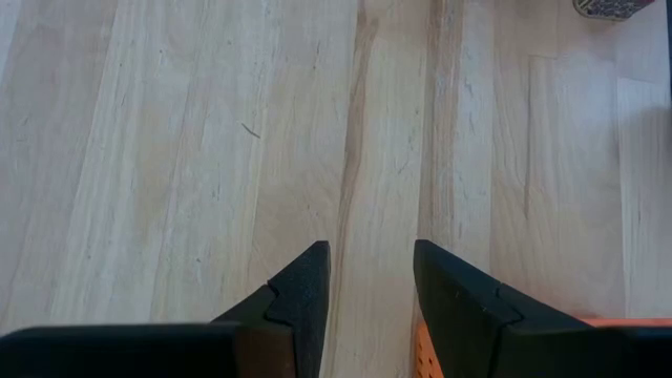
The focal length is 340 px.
The distance between the lens and the spot at x=374, y=361 is 7 inches.
Comparing the spot at x=150, y=201 with the spot at x=440, y=338, the object at greater depth is the spot at x=150, y=201.
Along the camera's viewing axis, the spot at x=590, y=175 is 9 inches out.
From where the picture was taken, the spot at x=604, y=219 is about 9 inches away.
Between the spot at x=350, y=160 and the spot at x=312, y=290, the one more in the foreground is the spot at x=312, y=290.
